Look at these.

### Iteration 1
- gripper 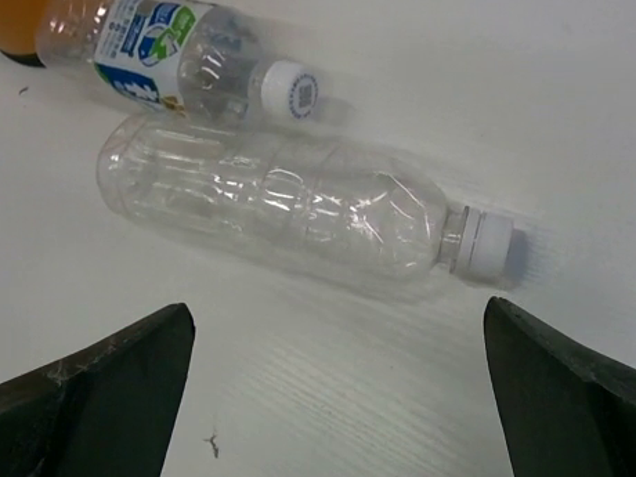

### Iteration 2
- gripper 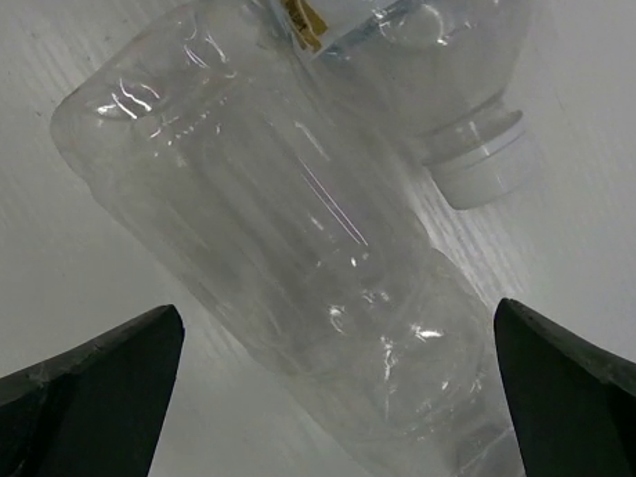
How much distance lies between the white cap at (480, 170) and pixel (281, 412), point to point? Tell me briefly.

I'd say 12.5 cm.

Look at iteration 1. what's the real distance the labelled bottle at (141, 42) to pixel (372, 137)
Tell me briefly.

Just about 13.7 cm.

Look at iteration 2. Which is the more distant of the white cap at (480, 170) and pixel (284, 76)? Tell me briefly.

The farther one is pixel (284, 76).

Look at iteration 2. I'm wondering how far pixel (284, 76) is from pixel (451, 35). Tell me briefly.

Around 7.1 cm.

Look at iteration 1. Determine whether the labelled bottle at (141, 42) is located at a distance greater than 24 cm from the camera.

Yes.

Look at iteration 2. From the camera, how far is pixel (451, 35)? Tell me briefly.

Roughly 13.0 cm from the viewpoint.

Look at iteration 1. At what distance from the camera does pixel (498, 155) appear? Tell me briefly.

It's 26.6 cm away.

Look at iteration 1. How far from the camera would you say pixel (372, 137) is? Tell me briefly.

Its depth is about 30.0 cm.

